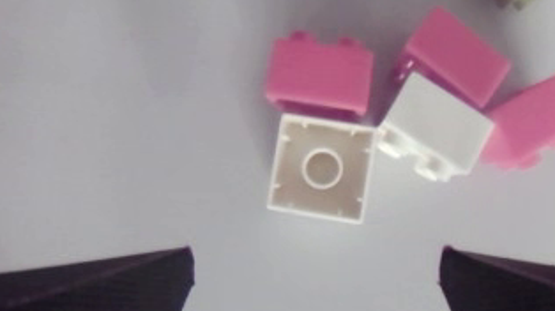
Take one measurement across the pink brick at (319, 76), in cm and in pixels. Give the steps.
Physical size ≈ 3.2 cm
Endpoints: (268, 69), (369, 83)
Apparent size = √((369 − 268)² + (83 − 69)²) = 102 px
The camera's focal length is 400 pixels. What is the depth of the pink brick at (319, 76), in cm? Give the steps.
Depth = focal length × physical size / apparent size = 400 × 3.2 / 102 = 12.5 cm
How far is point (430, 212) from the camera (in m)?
0.150
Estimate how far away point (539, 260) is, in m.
0.147
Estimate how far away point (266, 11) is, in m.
0.156
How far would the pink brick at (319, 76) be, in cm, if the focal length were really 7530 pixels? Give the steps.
Depth = focal length × physical size / apparent size = 7530 × 3.2 / 102 = 236.2 cm
